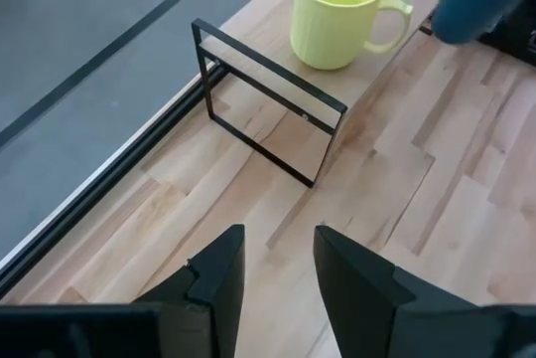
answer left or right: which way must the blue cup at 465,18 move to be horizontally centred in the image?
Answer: left
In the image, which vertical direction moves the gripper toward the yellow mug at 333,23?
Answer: up
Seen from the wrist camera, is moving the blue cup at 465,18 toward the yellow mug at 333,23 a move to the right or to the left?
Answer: left
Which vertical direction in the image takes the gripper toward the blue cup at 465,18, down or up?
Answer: up
